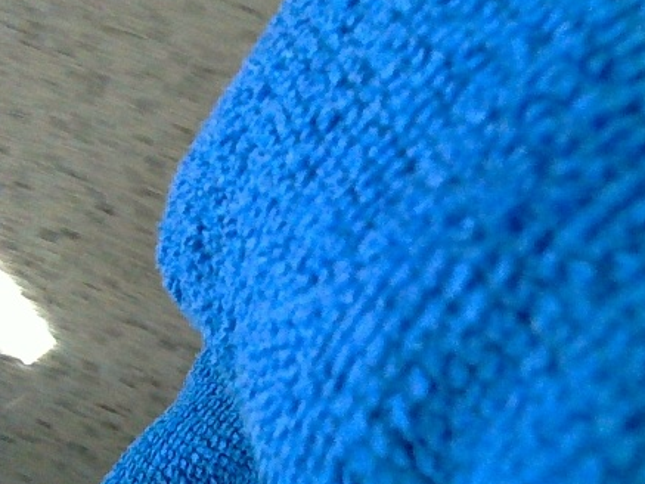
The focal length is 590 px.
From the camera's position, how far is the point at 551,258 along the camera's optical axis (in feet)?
0.168

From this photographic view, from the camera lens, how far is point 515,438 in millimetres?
48

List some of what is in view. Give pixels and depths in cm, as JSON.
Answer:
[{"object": "towel", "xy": [514, 263], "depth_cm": 5.3}]

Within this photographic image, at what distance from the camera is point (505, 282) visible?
54mm

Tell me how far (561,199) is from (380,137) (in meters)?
0.021

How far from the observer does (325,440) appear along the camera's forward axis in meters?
0.060

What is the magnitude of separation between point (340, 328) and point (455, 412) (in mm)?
15

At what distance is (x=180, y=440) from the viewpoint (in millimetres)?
92

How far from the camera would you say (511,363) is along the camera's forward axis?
0.192ft

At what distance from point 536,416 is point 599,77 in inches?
1.29

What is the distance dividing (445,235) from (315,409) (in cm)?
2.3

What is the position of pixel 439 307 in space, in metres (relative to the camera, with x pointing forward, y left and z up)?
(0.056, -0.011, -0.006)

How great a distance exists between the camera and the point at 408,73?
0.062 meters

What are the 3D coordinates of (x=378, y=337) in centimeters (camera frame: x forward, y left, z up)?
(5.8, -0.6, -0.9)

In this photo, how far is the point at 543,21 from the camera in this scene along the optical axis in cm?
5.6
